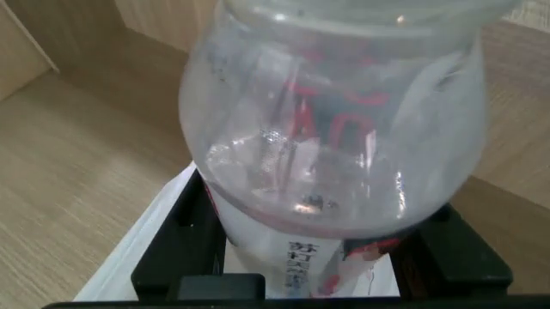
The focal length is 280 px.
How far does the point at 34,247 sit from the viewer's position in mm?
269

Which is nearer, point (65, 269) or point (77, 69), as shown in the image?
point (65, 269)

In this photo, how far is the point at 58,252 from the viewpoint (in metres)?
0.268

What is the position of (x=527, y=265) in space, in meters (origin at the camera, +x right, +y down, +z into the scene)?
(0.259, 0.116, 0.285)

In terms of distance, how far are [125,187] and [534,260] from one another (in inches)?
17.38

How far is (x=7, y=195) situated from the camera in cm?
29.7

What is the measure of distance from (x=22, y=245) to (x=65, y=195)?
5.7 cm

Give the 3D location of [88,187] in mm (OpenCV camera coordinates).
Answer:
(-205, 38, 306)

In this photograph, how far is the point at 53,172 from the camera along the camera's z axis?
31.5 centimetres

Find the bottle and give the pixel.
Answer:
(334, 163)

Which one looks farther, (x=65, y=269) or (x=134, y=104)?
(x=134, y=104)

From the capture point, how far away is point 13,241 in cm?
27.2

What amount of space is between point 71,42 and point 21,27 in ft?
0.207

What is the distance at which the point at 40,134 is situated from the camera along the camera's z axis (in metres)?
0.342

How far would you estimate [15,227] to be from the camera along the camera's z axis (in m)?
0.279

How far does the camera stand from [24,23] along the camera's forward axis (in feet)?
1.228

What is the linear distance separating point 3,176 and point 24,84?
0.498 ft
